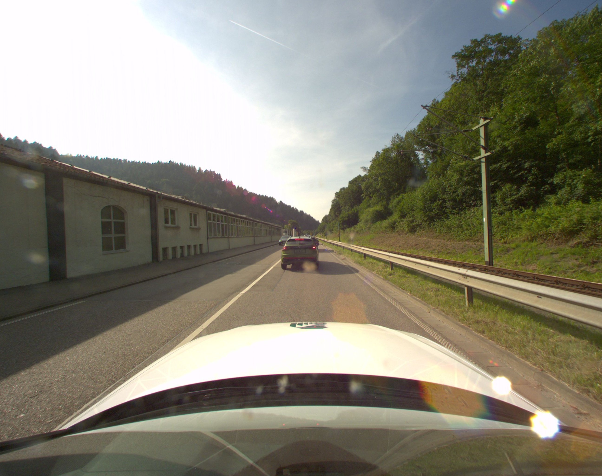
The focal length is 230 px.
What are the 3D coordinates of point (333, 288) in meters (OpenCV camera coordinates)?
(0.80, 1.45, 6.45)

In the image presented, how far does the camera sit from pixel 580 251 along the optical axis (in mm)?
11880

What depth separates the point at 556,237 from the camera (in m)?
14.1

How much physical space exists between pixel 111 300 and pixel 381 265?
28.3ft

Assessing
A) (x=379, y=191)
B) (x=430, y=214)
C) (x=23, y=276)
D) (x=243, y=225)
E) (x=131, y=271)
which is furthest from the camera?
(x=379, y=191)

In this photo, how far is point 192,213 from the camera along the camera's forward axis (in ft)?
59.7

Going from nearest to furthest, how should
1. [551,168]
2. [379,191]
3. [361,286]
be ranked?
[361,286]
[551,168]
[379,191]

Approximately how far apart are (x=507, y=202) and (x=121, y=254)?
2791cm

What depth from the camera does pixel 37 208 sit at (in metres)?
7.61

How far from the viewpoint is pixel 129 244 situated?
11531 mm

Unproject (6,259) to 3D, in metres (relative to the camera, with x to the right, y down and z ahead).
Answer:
(-9.06, 0.69, 6.84)

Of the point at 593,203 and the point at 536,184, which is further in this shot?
the point at 536,184

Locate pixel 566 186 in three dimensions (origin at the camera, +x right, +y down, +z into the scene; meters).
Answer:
(19.08, -3.60, 16.44)

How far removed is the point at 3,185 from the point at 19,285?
3.05m

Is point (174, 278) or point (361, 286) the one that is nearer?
point (361, 286)

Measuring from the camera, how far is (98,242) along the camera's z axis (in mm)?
9821

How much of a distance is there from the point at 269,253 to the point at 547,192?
81.3ft

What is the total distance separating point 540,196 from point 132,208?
2951cm

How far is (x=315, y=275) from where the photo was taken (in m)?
8.64

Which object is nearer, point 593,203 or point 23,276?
point 23,276

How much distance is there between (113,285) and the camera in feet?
22.4

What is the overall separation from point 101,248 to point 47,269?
2225 mm

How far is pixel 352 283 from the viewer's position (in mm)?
7036
